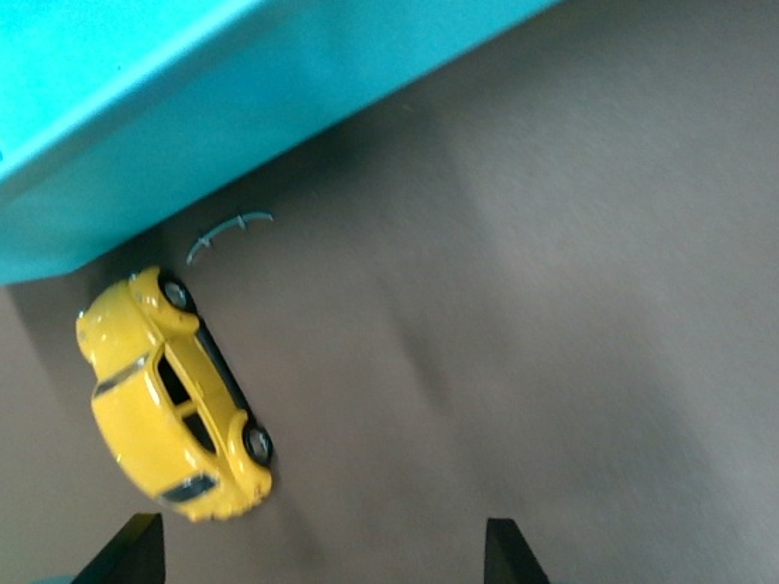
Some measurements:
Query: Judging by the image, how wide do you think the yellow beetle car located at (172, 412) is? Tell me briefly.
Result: Looks like 5.4 centimetres.
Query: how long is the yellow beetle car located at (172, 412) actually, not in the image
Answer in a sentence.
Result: It comes to about 10.4 centimetres.
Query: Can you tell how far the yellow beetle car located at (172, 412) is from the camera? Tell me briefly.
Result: Around 20.1 centimetres.
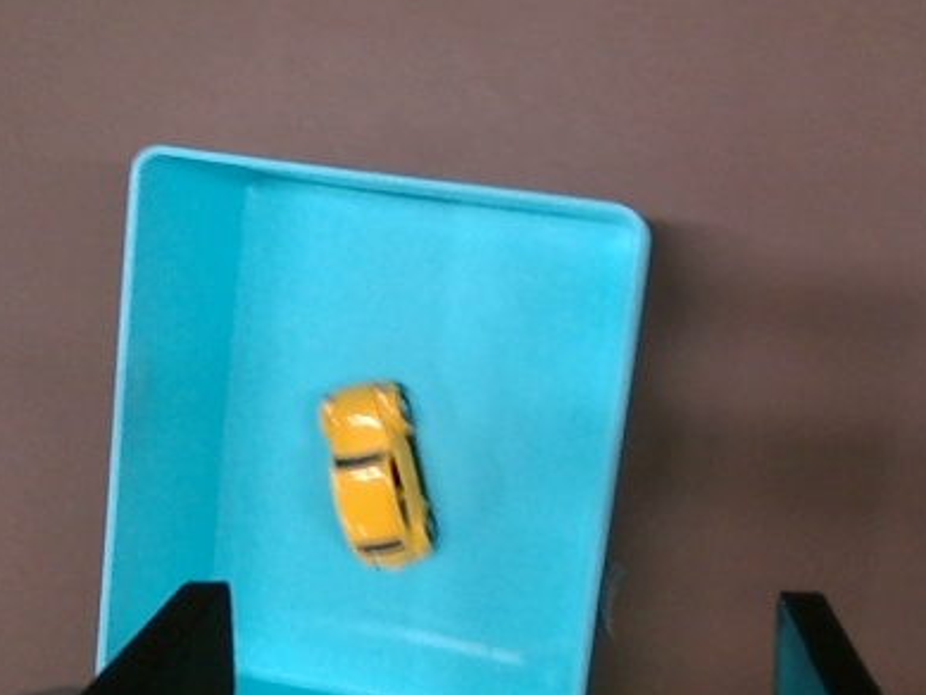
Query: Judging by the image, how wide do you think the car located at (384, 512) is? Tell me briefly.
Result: Looks like 4.6 centimetres.
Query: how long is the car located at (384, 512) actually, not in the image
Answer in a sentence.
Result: It comes to about 10.5 centimetres.
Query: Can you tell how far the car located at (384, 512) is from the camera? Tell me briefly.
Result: Around 50.0 centimetres.
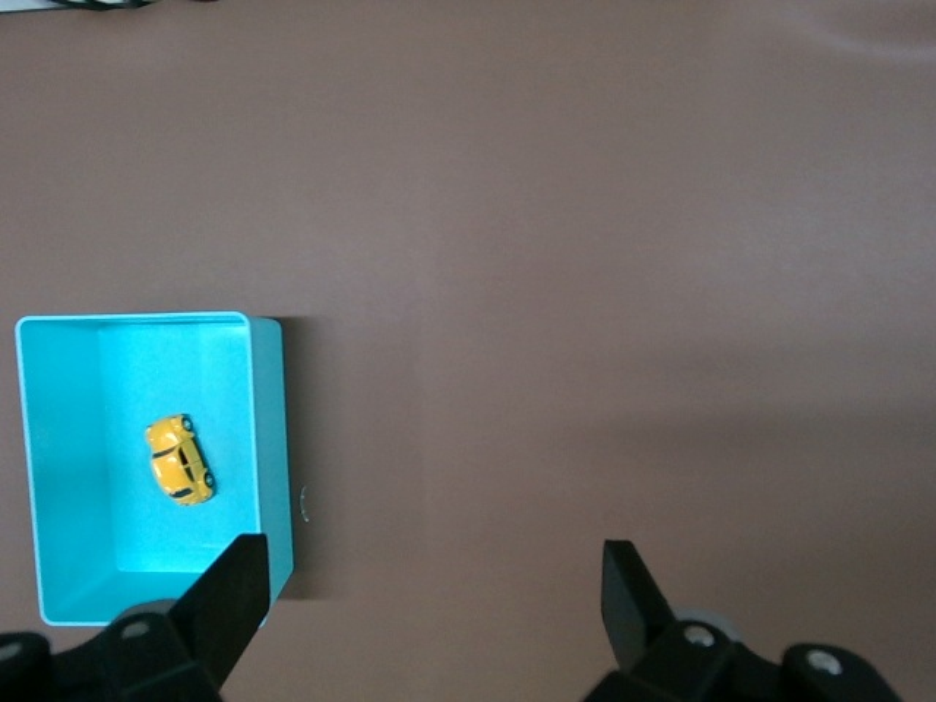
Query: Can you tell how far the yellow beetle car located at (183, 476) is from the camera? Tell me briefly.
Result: Around 63.0 centimetres.
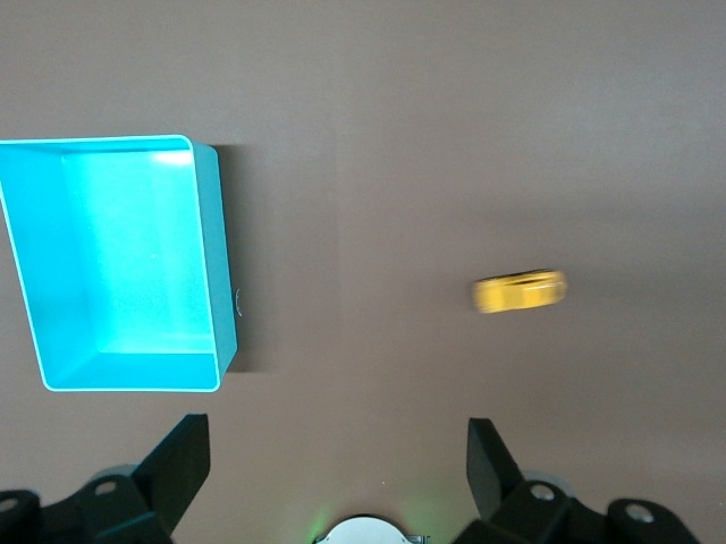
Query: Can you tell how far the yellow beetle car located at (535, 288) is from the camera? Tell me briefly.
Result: Around 59.2 centimetres.
